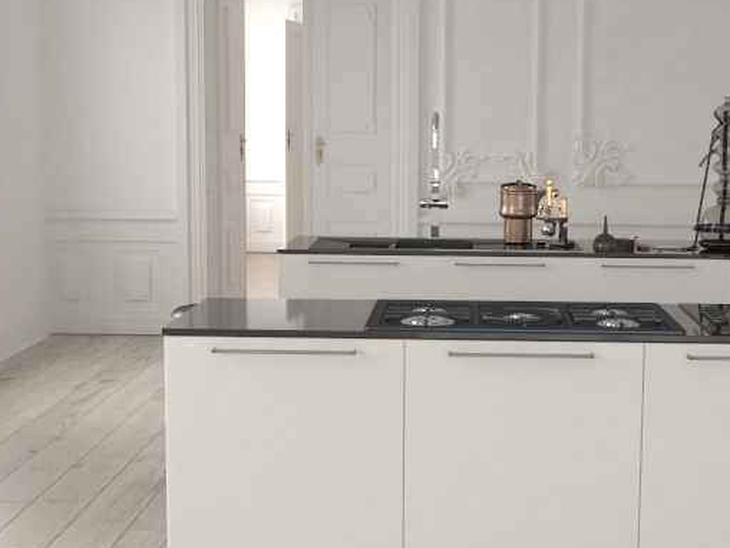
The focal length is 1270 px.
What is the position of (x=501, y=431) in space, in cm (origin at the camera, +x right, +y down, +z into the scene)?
(35, 41, 329)

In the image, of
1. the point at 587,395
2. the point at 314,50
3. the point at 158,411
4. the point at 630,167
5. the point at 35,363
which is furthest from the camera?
the point at 314,50

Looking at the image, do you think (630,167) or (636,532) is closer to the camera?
(636,532)

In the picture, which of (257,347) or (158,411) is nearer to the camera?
(257,347)

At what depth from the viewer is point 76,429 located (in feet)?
19.4

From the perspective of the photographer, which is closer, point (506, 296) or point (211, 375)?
point (211, 375)

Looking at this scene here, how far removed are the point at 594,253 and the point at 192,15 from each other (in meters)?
3.90

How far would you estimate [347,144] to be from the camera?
28.7 feet

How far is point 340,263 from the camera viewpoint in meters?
5.29

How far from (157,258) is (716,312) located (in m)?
5.40

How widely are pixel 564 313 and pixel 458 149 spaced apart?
4.67 meters

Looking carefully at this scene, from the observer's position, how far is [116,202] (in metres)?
8.36

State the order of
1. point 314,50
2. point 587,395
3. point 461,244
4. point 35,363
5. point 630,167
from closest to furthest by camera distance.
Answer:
point 587,395 < point 461,244 < point 35,363 < point 630,167 < point 314,50

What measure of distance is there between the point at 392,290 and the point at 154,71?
11.6ft

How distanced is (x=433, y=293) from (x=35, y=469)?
5.85 feet

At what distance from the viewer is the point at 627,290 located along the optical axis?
525 centimetres

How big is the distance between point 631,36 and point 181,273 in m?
3.28

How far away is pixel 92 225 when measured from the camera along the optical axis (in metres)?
8.37

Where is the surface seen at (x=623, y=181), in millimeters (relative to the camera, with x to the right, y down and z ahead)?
(1652, -592, 8045)

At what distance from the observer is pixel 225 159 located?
29.4 feet

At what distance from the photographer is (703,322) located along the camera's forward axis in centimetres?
340

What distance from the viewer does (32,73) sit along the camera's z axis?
26.5 feet

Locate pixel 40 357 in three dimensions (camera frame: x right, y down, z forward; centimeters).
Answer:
(-193, 50, 766)
